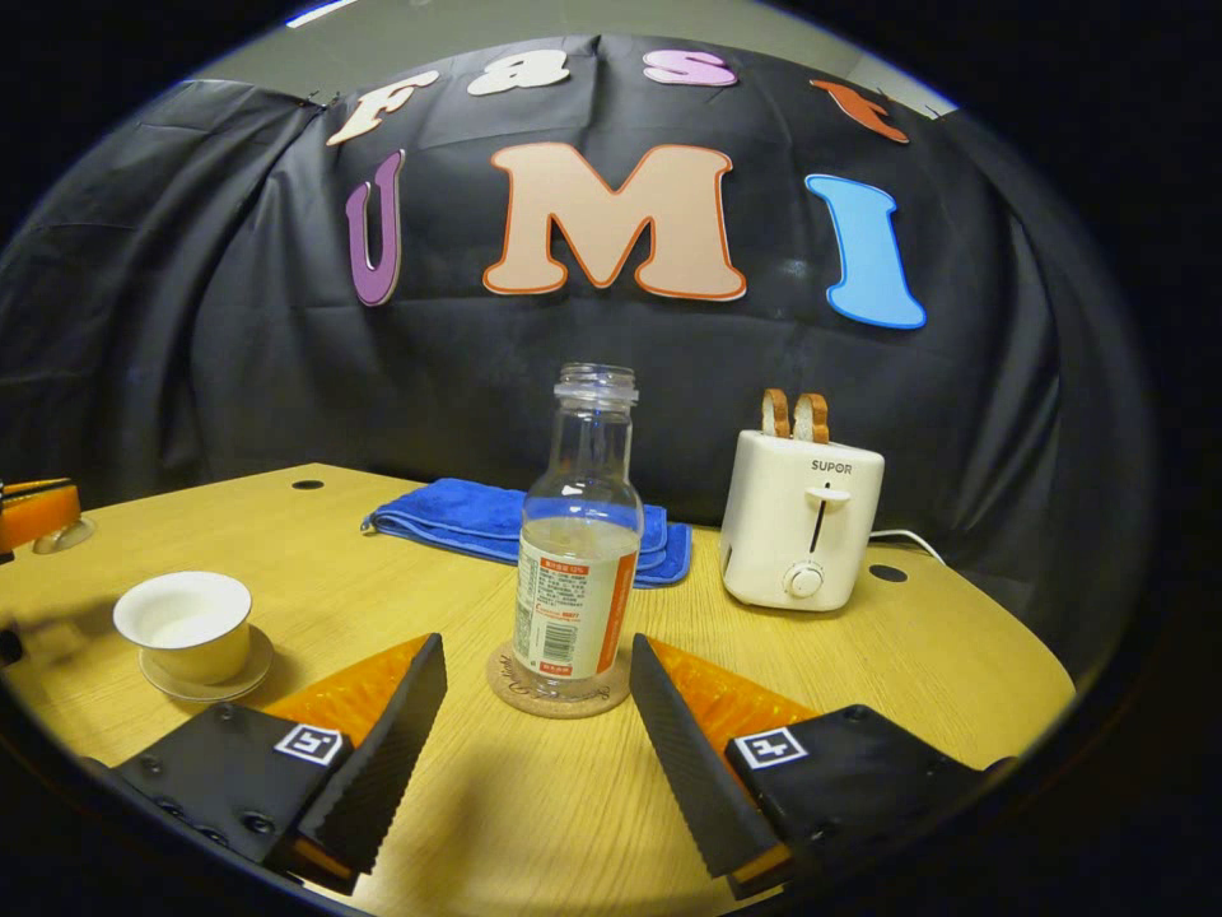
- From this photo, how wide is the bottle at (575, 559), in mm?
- ~54 millimeters
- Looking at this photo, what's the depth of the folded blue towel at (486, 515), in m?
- ~0.477 meters
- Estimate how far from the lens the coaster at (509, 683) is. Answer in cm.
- ~20.3 centimeters
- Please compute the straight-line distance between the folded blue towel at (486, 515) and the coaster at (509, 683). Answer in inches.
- ~11.4 inches
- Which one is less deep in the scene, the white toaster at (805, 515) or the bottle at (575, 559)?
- the bottle
